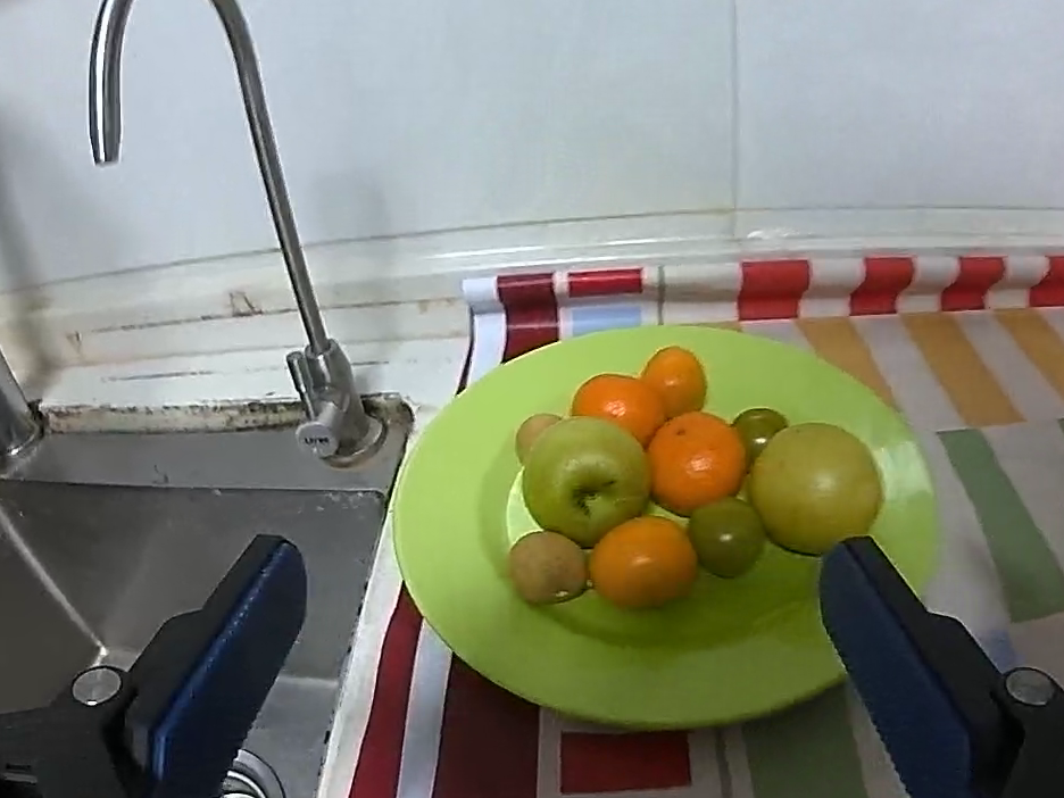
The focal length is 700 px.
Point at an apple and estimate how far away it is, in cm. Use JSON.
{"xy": [584, 480], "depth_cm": 24.7}
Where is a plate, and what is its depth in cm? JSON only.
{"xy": [900, 489], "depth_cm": 25.9}
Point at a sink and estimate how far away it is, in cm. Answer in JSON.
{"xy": [36, 580], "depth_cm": 29.1}
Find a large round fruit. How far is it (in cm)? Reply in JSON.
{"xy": [815, 489], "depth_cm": 23.3}
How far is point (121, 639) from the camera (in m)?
0.262
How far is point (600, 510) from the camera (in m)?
0.248
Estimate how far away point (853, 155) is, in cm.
36.6
